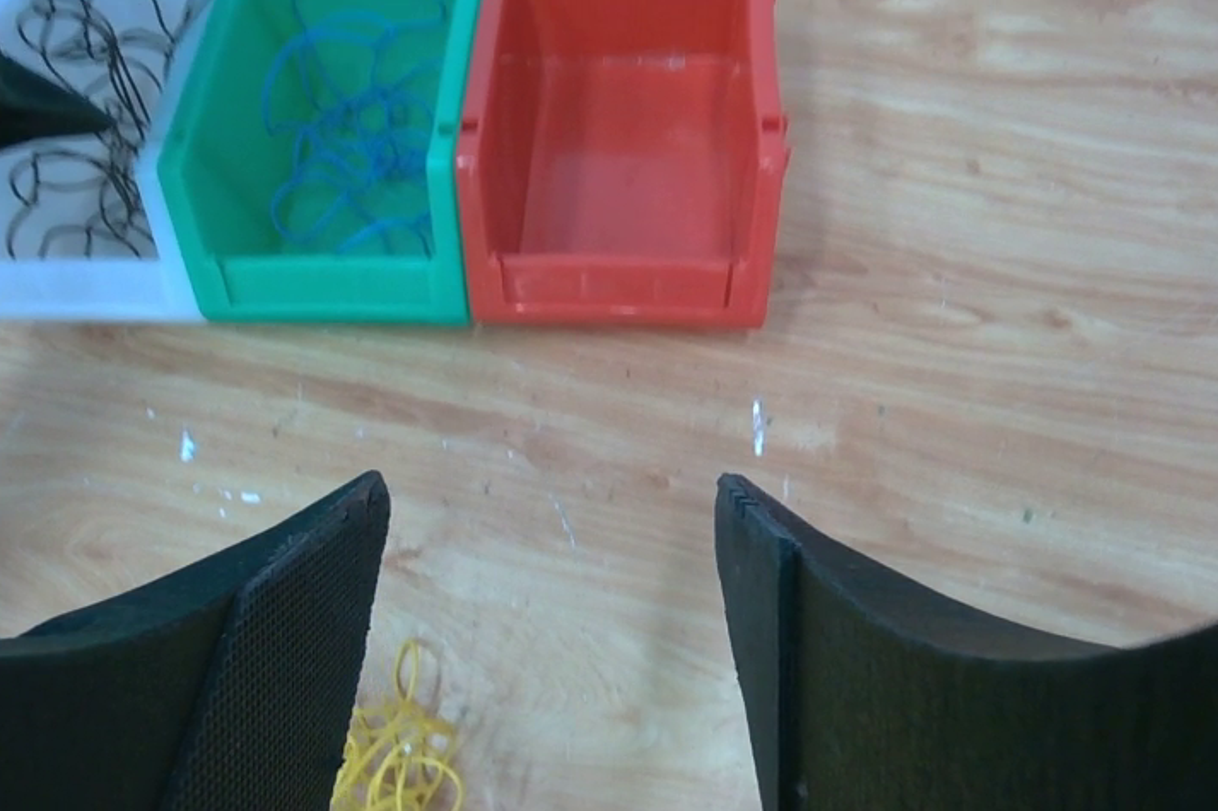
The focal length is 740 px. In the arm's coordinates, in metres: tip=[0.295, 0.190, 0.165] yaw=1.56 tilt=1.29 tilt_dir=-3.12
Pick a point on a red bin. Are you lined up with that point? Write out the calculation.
Red bin: pixel (622, 132)
Spot straight below the gripper: (610, 604)
Offset right in the picture: about 0.009 m
Offset up in the picture: about 0.227 m
Picture right, in the arm's axes = (cos(yaw), sin(yaw)) = (cos(1.56), sin(1.56)) = (0.011, 1.000)
Picture up, in the arm's axes = (-sin(yaw), cos(yaw)) = (-1.000, 0.011)
Move = offset right * picture right + offset up * picture up = 0.009 * (0.011, 1.000) + 0.227 * (-1.000, 0.011) = (-0.227, 0.011) m
Target = tip + move = (0.295, 0.190) + (-0.227, 0.011) = (0.068, 0.201) m
Distance to move = sqrt((-0.227)^2 + 0.011^2) = 0.227 m
Lined up (within 0.02 m)? 0.227 >= 0.02, so no
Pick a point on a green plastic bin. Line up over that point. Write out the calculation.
Green plastic bin: pixel (369, 272)
Spot straight below the gripper: (610, 604)
Offset right in the picture: about -0.094 m
Offset up in the picture: about 0.126 m
Picture right, in the arm's axes = (cos(yaw), sin(yaw)) = (cos(1.56), sin(1.56)) = (0.011, 1.000)
Picture up, in the arm's axes = (-sin(yaw), cos(yaw)) = (-1.000, 0.011)
Move = offset right * picture right + offset up * picture up = -0.094 * (0.011, 1.000) + 0.126 * (-1.000, 0.011) = (-0.127, -0.093) m
Target = tip + move = (0.295, 0.190) + (-0.127, -0.093) = (0.168, 0.097) m
Distance to move = sqrt((-0.127)^2 + (-0.093)^2) = 0.157 m
Lined up already (within 0.02 m)? 0.157 >= 0.02, so no
